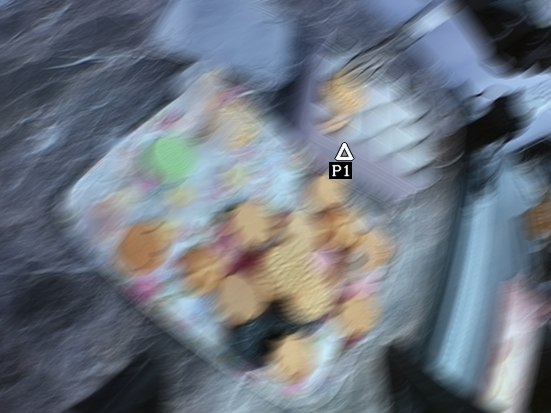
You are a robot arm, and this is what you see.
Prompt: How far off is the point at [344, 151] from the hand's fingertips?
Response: 248 mm.

